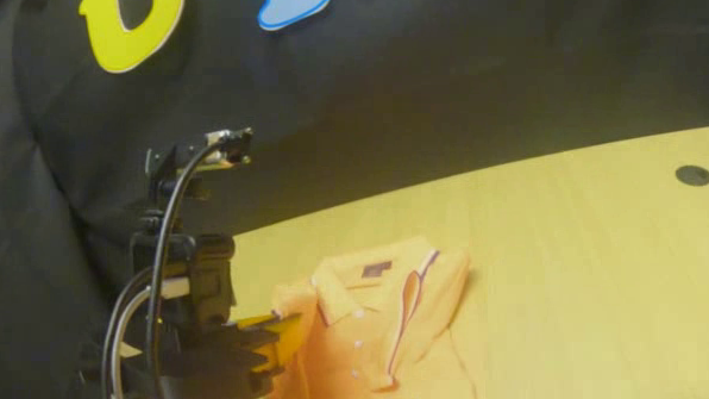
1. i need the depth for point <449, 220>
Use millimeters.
It's 535 millimeters away.
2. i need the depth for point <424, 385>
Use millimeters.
It's 303 millimeters away.
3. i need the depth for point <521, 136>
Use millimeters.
It's 572 millimeters away.
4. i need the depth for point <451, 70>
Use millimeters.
It's 525 millimeters away.
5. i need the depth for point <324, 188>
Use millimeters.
It's 704 millimeters away.
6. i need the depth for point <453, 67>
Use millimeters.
It's 520 millimeters away.
